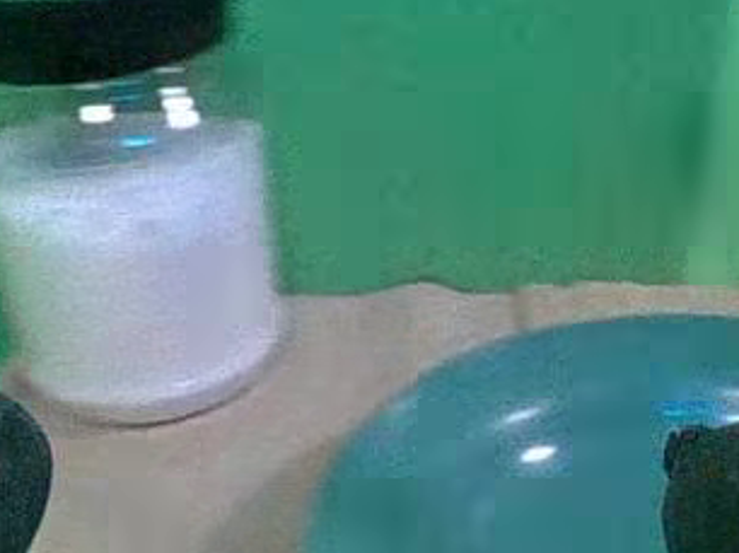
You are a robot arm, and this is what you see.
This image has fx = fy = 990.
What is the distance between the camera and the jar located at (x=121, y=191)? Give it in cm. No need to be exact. 33
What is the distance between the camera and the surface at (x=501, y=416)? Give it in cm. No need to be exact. 33
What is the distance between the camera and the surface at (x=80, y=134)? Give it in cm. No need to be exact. 32
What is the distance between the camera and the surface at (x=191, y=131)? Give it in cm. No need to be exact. 33
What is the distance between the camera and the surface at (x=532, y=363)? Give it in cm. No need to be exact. 34
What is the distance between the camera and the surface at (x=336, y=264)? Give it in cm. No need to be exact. 44
